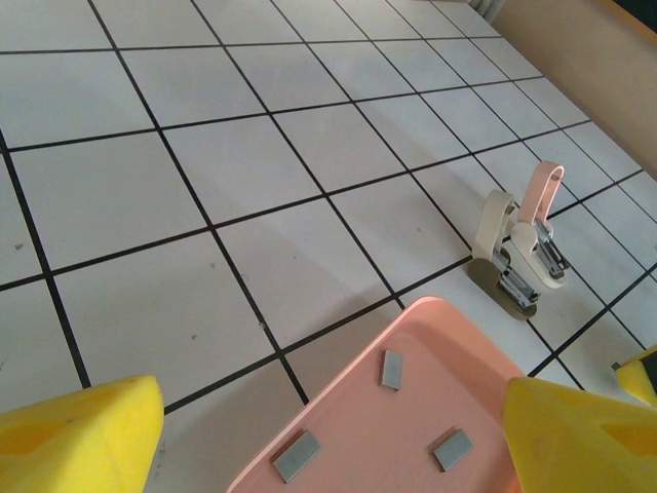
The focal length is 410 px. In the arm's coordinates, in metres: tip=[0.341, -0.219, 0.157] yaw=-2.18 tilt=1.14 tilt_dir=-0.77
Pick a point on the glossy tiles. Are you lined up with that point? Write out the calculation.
Glossy tiles: at (257, 175)
Where the gripper would land if it went straight down: (244, 473)
Gap right in the image ≈ -0.013 m (as if seen from straight overhead; perspective puts the point's pixel right of the landing spot)
Gap up in the image ≈ 0.211 m
Image right, in the arm's axes = (cos(yaw), sin(yaw)) = (cos(-2.18), sin(-2.18)) = (-0.572, -0.820)
Image up, in the arm's axes = (-sin(yaw), cos(yaw)) = (0.820, -0.572)
Move = gap right × image right + gap up × image up = -0.013 × (-0.572, -0.820) + 0.211 × (0.820, -0.572) = (0.180, -0.110) m
Target = tip + move = (0.341, -0.219) + (0.180, -0.110) = (0.521, -0.329) m
Distance to move = √(0.180² + (-0.110)²) = 0.211 m
Lined up (within 0.02 m)? 0.211 ≥ 0.02, so no
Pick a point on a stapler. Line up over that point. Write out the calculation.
Stapler: at (533, 259)
Where the gripper would land if it went straight down: (244, 473)
Gap right in the image ≈ 0.242 m
Gap up in the image ≈ 0.185 m
Image right, in the arm's axes = (cos(yaw), sin(yaw)) = (cos(-2.18), sin(-2.18)) = (-0.572, -0.820)
Image up, in the arm's axes = (-sin(yaw), cos(yaw)) = (0.820, -0.572)
Move = gap right × image right + gap up × image up = 0.242 × (-0.572, -0.820) + 0.185 × (0.820, -0.572) = (0.013, -0.304) m
Target = tip + move = (0.341, -0.219) + (0.013, -0.304) = (0.354, -0.523) m
Distance to move = √(0.013² + (-0.304)²) = 0.304 m
Already lined up (within 0.02 m)? 0.304 ≥ 0.02, so no
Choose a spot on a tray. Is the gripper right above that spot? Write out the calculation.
Tray: at (413, 309)
Where the gripper would land if it went straight down: (244, 473)
Gap right in the image ≈ 0.095 m
Gap up in the image ≈ 0.097 m
Image right, in the arm's axes = (cos(yaw), sin(yaw)) = (cos(-2.18), sin(-2.18)) = (-0.572, -0.820)
Image up, in the arm's axes = (-sin(yaw), cos(yaw)) = (0.820, -0.572)
Move = gap right × image right + gap up × image up = 0.095 × (-0.572, -0.820) + 0.097 × (0.820, -0.572) = (0.025, -0.133) m
Target = tip + move = (0.341, -0.219) + (0.025, -0.133) = (0.366, -0.352) m
Distance to move = √(0.025² + (-0.133)²) = 0.135 m
Lined up (within 0.02 m)? 0.135 ≥ 0.02, so no
